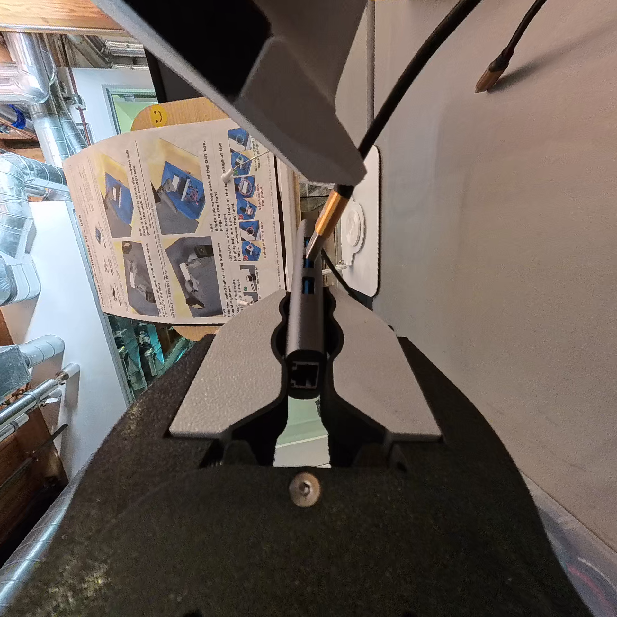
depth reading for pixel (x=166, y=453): 5.8 centimetres
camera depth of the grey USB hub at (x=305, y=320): 9.4 centimetres
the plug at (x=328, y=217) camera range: 10.5 centimetres
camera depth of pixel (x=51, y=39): 268.6 centimetres
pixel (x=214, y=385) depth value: 7.5 centimetres
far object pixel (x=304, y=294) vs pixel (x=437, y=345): pixel (x=437, y=345)
